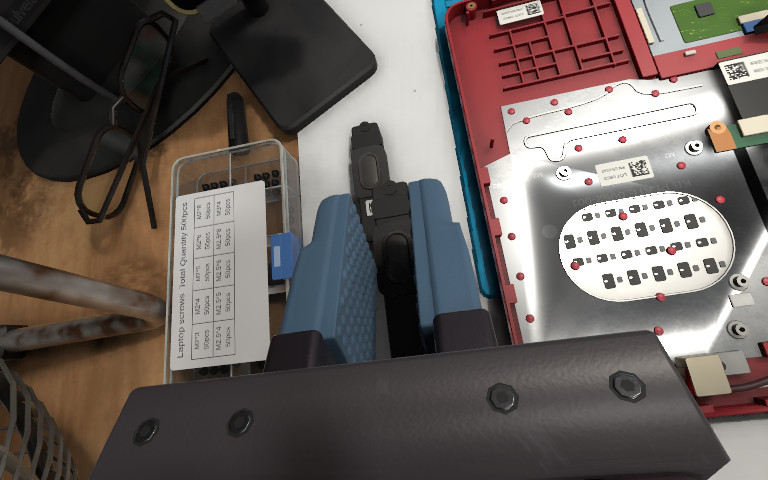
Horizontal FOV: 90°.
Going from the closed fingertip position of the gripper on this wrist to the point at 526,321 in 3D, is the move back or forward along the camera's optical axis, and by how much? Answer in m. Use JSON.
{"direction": "forward", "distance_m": 0.034}

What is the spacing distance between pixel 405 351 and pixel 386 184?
0.06m

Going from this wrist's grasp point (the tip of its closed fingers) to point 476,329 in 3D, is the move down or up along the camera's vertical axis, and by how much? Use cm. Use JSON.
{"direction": "down", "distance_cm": 2.0}

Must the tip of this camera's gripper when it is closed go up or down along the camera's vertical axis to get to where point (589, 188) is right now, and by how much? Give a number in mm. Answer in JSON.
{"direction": "up", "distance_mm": 20}

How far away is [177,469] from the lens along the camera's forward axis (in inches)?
2.42

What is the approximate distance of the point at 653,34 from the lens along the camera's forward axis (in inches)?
7.26

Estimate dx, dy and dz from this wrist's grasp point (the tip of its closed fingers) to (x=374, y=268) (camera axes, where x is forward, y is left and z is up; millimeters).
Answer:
(8, 6, -13)

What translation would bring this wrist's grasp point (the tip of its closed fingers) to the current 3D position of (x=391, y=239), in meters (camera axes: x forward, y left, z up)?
(0.012, 0.000, -0.003)

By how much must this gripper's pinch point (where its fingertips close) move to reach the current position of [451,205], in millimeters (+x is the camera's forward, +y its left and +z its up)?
(60, -31, 14)

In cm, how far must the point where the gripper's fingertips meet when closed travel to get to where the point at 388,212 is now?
1.8

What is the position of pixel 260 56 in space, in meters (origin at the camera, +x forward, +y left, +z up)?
(0.228, 0.073, 0.109)

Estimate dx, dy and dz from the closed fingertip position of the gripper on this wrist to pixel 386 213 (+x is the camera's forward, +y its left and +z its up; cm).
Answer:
(1.6, 0.1, 0.7)

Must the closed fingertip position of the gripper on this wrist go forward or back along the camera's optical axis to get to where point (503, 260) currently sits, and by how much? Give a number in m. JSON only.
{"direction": "forward", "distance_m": 0.043}

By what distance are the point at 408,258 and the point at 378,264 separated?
11mm

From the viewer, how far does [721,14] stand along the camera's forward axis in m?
0.18

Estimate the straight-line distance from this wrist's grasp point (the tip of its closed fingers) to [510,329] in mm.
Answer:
71

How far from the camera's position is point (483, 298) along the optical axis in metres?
0.18

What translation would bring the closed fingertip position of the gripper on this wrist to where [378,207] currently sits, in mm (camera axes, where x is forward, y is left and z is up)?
(18, 4, 9)

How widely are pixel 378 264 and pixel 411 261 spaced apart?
12mm

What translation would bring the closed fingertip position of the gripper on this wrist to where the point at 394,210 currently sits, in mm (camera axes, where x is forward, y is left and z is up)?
(16, -2, 8)
